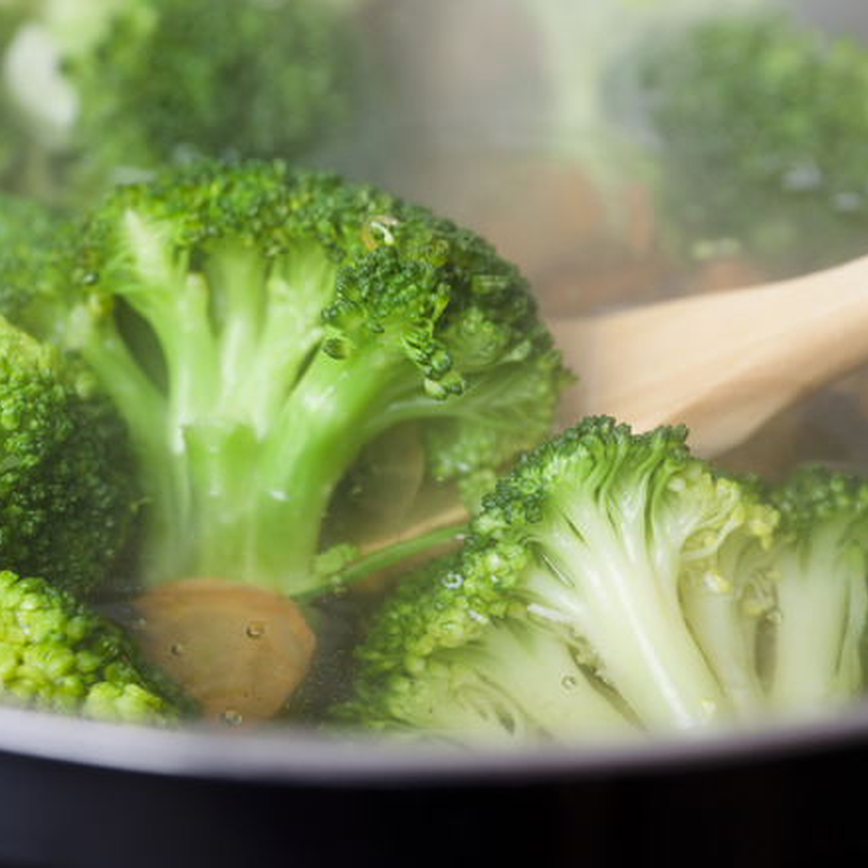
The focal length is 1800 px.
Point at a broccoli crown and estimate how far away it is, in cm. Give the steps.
Location: (288, 351)
Edges: (22, 320), (565, 371)
Size in the image = sqrt((565 - 22)^2 + (371 - 320)^2) = 545 px
Actual size ≈ 6.9 cm
Distance from the camera = focal length * actual size / size in the image = 1800 * 6.9 / 545 = 22.8 cm
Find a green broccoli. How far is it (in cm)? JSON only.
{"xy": [629, 599], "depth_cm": 20.5}
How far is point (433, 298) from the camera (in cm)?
21.1
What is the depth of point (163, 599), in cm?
22.1
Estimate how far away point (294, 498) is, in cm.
22.4
